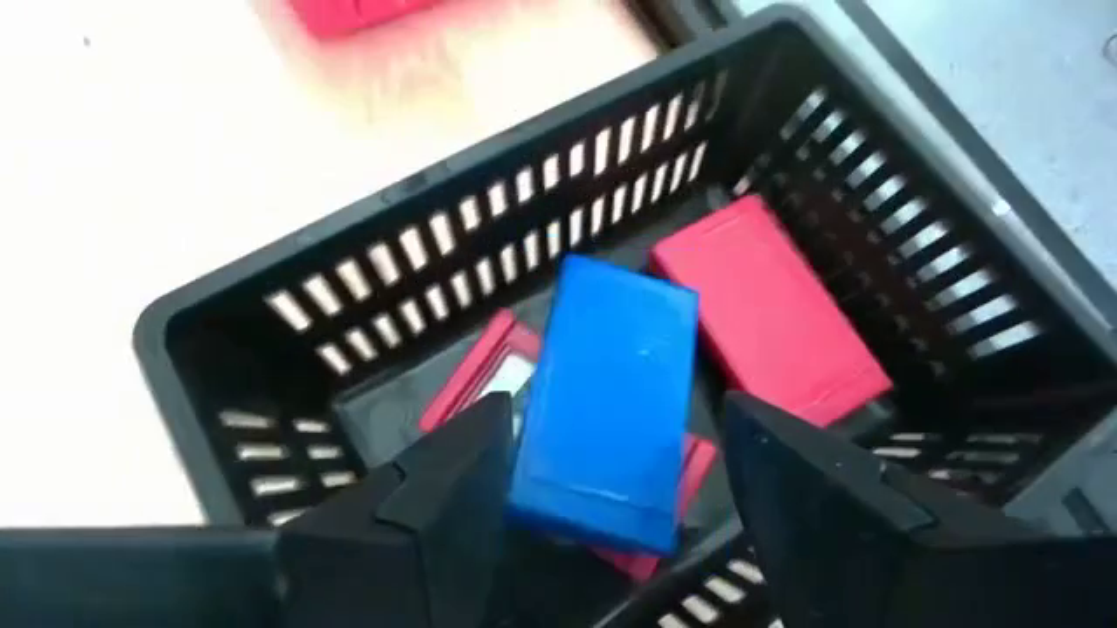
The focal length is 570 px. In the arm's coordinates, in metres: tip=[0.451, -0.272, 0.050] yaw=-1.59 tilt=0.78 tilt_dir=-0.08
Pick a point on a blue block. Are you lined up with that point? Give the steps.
Blue block: pixel (603, 402)
Going straight down, the gripper lands at: (614, 415)
Error right in the picture: about -0.002 m
Error up in the picture: about 0.003 m
Picture right, in the arm's axes = (cos(yaw), sin(yaw)) = (cos(-1.59), sin(-1.59)) = (-0.019, -1.000)
Picture up, in the arm's axes = (-sin(yaw), cos(yaw)) = (1.000, -0.019)
Move = error right * picture right + error up * picture up = -0.002 * (-0.019, -1.000) + 0.003 * (1.000, -0.019) = (0.003, 0.002) m
Goal = tip + move = (0.451, -0.272) + (0.003, 0.002) = (0.454, -0.270) m
Distance to move = sqrt(0.003^2 + 0.002^2) = 0.004 m
Lined up (within 0.02 m)? 0.004 < 0.02, so yes
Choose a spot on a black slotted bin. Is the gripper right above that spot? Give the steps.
Black slotted bin: pixel (262, 332)
Going straight down, the gripper lands at: (614, 415)
Error right in the picture: about -0.066 m
Error up in the picture: about 0.014 m
Picture right, in the arm's axes = (cos(yaw), sin(yaw)) = (cos(-1.59), sin(-1.59)) = (-0.019, -1.000)
Picture up, in the arm's axes = (-sin(yaw), cos(yaw)) = (1.000, -0.019)
Move = error right * picture right + error up * picture up = -0.066 * (-0.019, -1.000) + 0.014 * (1.000, -0.019) = (0.015, 0.066) m
Goal = tip + move = (0.451, -0.272) + (0.015, 0.066) = (0.466, -0.206) m
Distance to move = sqrt(0.015^2 + 0.066^2) = 0.068 m
Lined up (within 0.02 m)? 0.068 >= 0.02, so no
